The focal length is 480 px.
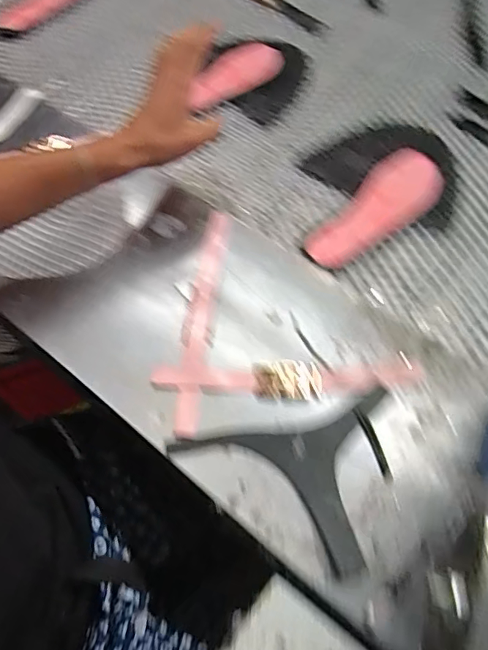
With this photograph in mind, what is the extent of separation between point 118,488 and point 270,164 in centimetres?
43.3

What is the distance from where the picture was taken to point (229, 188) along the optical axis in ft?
1.986

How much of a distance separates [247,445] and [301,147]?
409 mm

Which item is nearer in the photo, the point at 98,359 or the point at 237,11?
the point at 98,359

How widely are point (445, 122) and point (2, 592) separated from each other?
72.1 cm

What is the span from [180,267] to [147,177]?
13.0 centimetres

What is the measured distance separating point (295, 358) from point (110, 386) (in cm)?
17.9

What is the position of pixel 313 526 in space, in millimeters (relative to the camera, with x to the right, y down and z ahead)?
(58, 168, 399)

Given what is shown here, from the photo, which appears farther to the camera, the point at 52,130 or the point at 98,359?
the point at 52,130

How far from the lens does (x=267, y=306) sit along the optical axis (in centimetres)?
50.1

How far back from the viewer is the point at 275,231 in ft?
1.878

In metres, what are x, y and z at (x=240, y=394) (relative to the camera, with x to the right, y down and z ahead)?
(-0.003, 0.066, 0.454)

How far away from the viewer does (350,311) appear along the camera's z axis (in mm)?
495

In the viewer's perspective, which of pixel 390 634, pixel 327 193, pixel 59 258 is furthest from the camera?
pixel 327 193

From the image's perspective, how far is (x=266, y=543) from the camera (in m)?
0.392

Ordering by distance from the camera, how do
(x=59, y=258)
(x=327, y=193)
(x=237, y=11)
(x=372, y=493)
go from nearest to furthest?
(x=372, y=493) → (x=59, y=258) → (x=327, y=193) → (x=237, y=11)

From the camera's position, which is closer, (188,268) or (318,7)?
(188,268)

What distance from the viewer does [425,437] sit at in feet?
1.454

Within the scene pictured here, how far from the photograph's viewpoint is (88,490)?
1.640 feet

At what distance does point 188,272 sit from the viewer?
1.711ft

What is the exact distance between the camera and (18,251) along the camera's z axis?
20.69 inches

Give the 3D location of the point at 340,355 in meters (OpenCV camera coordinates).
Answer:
(0.093, 0.030, 0.476)

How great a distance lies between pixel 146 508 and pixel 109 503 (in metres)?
0.043
